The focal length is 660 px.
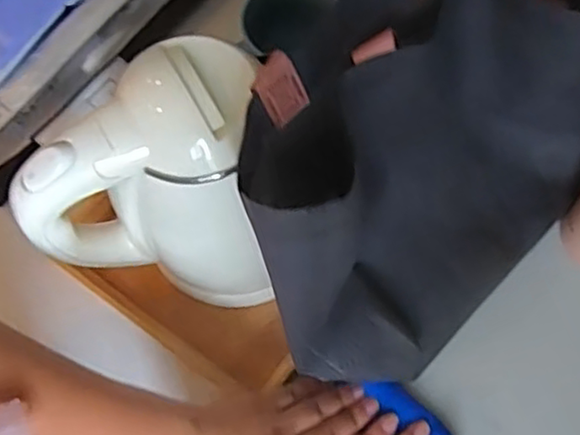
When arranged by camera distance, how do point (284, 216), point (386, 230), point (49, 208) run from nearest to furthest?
point (284, 216)
point (49, 208)
point (386, 230)

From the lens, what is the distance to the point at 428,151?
0.486 m

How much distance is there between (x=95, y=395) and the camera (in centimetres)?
36.6

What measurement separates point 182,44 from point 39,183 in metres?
0.115

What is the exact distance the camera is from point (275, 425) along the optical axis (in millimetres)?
435

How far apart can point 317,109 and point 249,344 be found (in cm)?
23.0

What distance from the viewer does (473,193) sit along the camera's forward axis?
0.508 metres

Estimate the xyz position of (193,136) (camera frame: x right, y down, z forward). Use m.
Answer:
(-0.056, -0.047, 0.400)

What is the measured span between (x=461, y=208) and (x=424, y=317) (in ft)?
0.299

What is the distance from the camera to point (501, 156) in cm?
50.6

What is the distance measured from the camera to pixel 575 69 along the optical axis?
401 mm

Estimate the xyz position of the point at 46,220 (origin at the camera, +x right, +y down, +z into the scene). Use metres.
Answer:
(-0.141, 0.002, 0.401)

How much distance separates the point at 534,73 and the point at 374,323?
20.3cm

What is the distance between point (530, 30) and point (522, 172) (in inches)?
6.17

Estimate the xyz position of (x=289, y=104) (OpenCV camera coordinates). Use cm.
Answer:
(0.0, -6.0, 35.7)

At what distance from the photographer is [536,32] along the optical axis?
0.381 meters

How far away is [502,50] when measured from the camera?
1.419 ft

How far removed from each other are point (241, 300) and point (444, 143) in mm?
202

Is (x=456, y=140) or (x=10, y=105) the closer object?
(x=456, y=140)

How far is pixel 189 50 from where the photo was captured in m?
0.409

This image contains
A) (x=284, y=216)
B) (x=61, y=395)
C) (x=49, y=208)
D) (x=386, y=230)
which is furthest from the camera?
(x=386, y=230)

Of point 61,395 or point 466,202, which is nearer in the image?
point 61,395

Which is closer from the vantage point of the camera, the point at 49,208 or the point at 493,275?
the point at 49,208
